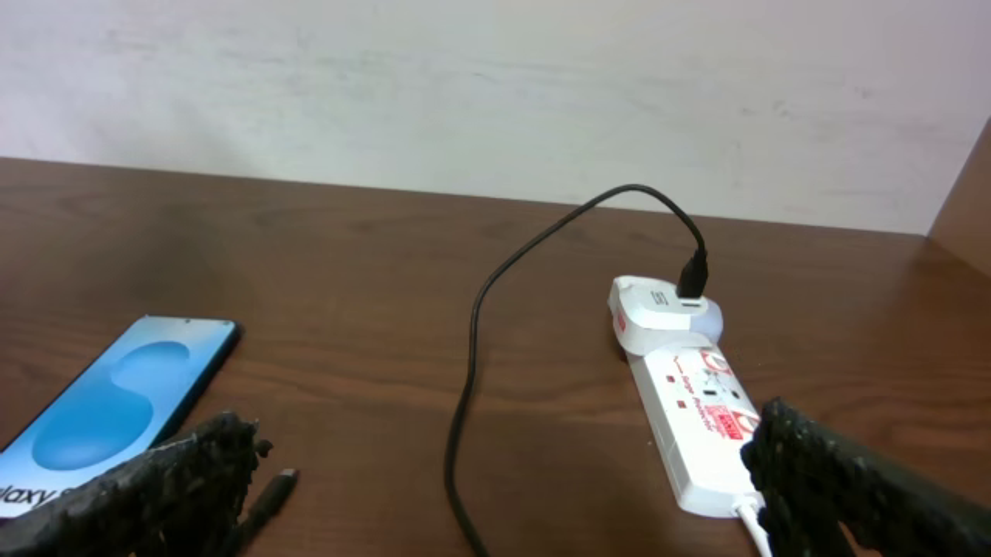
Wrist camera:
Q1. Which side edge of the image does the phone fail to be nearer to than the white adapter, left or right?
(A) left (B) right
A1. B

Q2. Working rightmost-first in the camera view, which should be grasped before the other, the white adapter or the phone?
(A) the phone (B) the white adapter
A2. B

